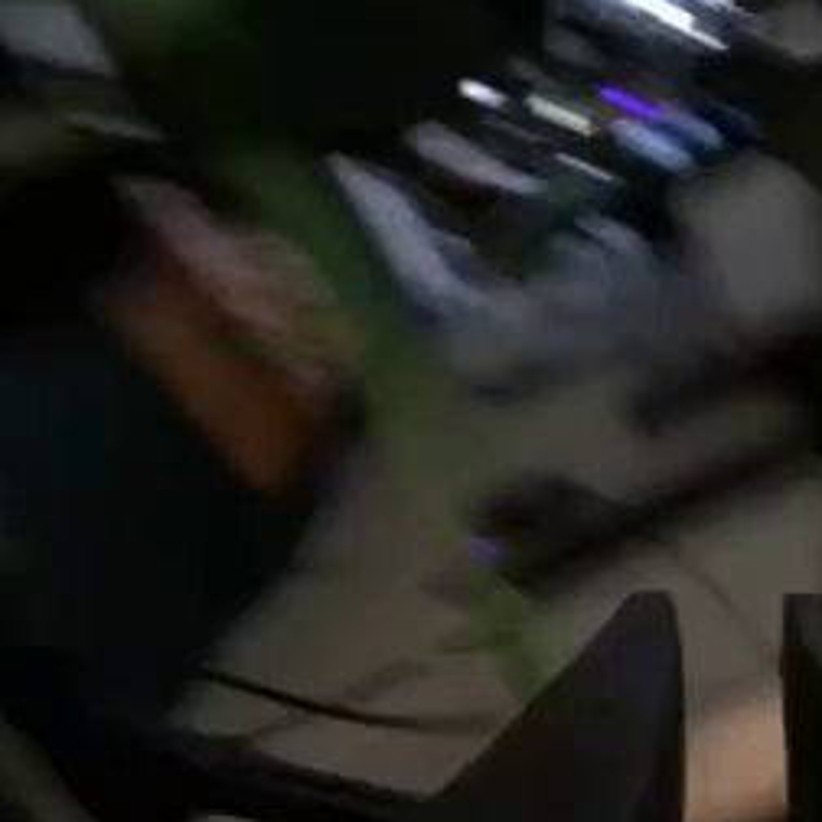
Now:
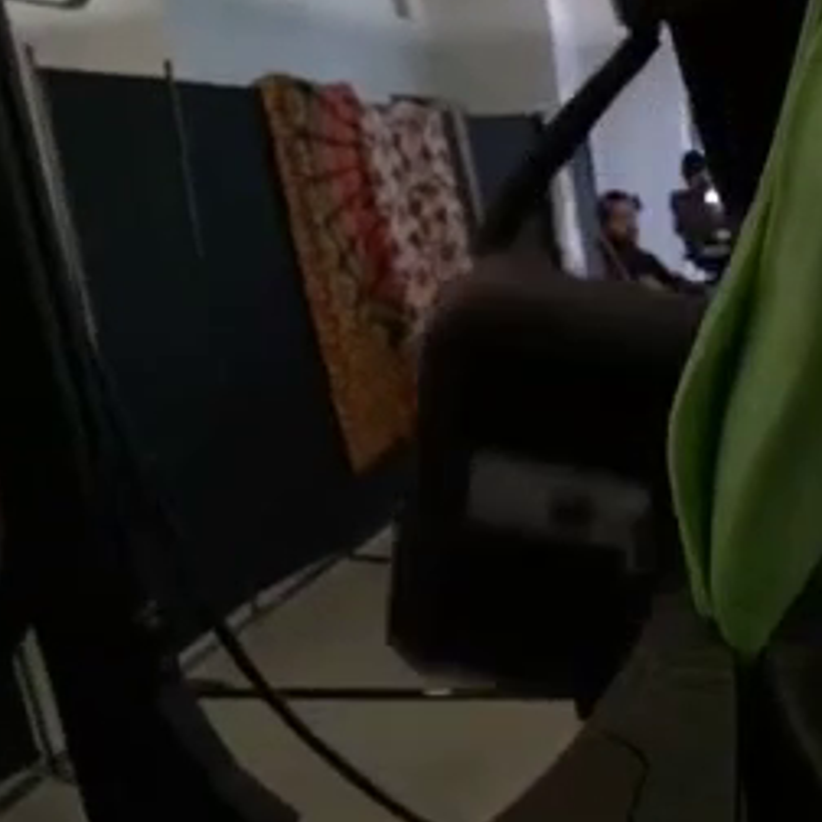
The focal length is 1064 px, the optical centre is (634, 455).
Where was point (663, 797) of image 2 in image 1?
on the gripper
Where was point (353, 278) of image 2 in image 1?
[179, 322]
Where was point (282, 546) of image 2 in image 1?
[226, 599]
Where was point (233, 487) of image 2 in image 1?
[154, 565]
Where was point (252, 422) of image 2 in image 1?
[144, 497]
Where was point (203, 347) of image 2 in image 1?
[62, 447]
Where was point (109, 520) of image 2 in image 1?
out of view
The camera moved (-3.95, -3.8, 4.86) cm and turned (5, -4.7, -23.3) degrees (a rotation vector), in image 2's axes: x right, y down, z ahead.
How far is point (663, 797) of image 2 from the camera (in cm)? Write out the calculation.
In image 1: it moves with the camera, so can't triangulate
Depth ≈ 6.5 cm
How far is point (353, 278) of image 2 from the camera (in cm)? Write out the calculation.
In image 1: (179, 322)
Lens distortion: small
Without the rotation = (179, 322) rotated by (-5, 4.7, 23.3) degrees = (349, 271)
Shift in y = 271 − 278 = -7 px, too small to triangulate
Depth ≈ 411.4 cm
